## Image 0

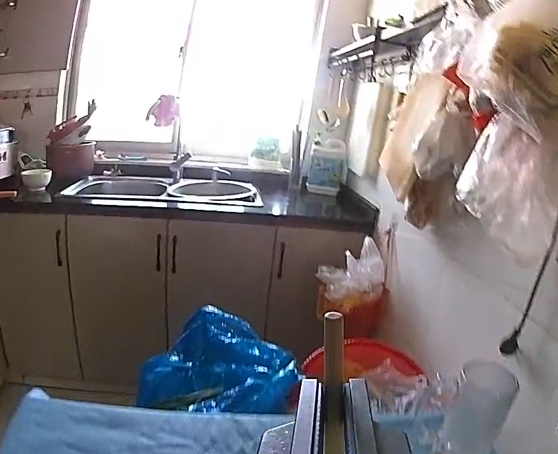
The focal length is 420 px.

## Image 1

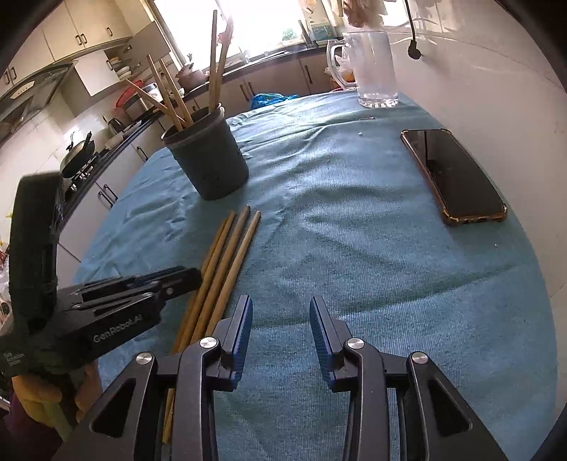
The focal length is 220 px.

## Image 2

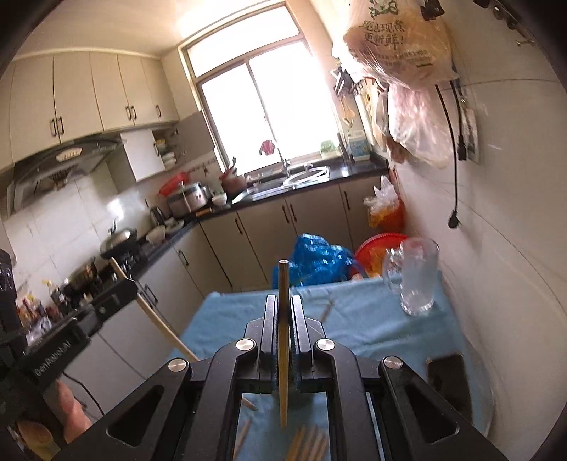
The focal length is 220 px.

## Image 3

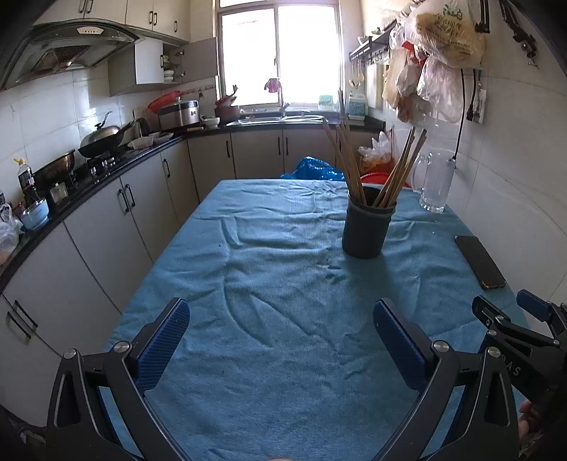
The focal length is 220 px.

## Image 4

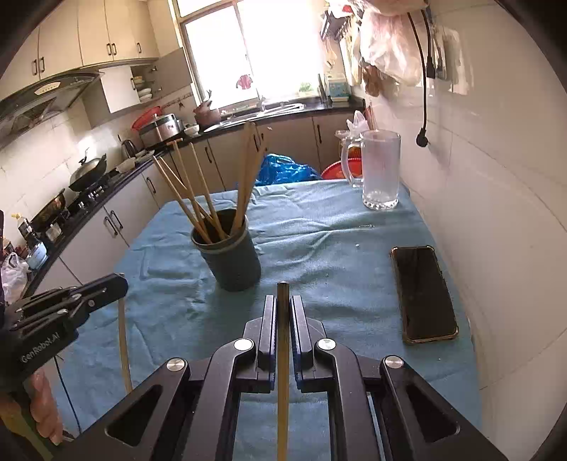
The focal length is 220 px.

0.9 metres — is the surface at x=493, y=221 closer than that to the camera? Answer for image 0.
Yes
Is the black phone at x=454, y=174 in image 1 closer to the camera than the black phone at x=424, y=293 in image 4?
Yes
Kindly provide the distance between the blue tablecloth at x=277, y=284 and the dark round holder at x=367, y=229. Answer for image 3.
0.16 metres
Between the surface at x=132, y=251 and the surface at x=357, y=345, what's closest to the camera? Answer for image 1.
The surface at x=357, y=345
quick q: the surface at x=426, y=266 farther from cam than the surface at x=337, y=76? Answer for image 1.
No
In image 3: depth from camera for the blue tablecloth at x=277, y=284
0.32 metres
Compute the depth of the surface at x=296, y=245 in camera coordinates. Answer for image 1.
0.18 metres
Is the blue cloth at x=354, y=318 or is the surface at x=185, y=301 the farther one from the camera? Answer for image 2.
The surface at x=185, y=301
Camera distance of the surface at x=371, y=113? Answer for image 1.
0.29 metres
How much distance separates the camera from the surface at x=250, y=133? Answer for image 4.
0.22 metres
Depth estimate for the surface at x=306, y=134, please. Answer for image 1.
0.29 metres
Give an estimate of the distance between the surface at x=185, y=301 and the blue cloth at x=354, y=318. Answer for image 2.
1.25 metres
